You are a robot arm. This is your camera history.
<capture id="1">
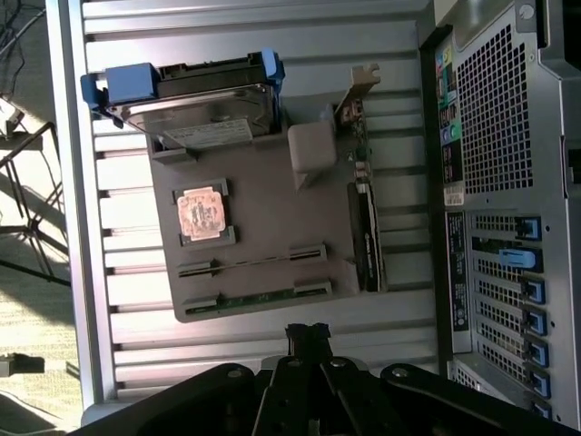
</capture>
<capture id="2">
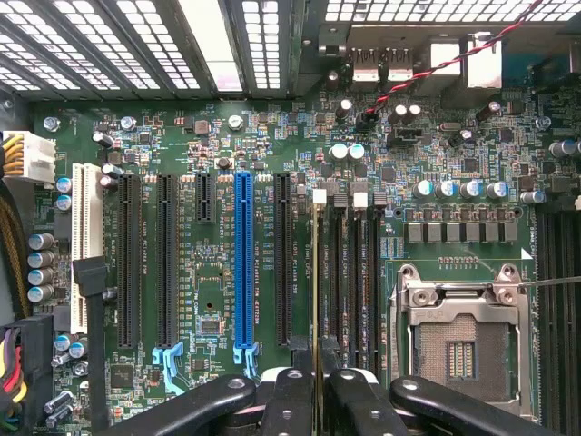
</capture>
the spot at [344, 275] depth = 192 mm
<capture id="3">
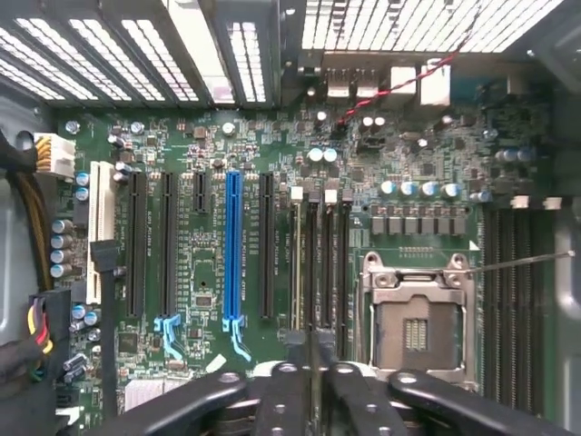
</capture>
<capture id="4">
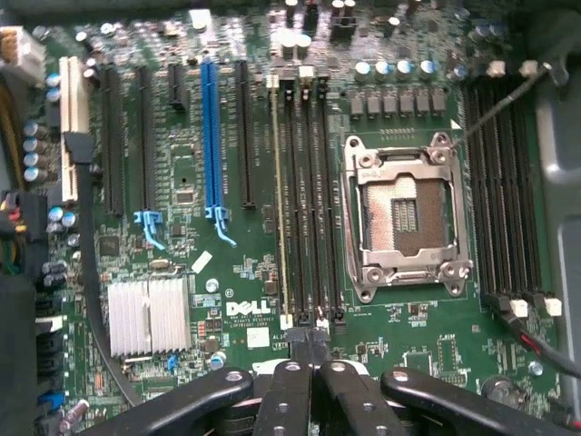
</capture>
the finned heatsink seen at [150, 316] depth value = 209 mm
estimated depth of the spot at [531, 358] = 220 mm
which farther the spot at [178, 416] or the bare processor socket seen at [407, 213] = the bare processor socket seen at [407, 213]
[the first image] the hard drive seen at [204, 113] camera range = 233 mm
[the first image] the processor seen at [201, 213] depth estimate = 343 mm
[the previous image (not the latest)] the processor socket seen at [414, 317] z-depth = 225 mm
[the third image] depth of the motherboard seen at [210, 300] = 227 mm
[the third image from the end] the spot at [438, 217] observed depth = 195 mm
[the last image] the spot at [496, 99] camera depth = 226 mm
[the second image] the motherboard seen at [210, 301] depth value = 193 mm
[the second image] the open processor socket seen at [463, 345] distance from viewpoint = 191 mm
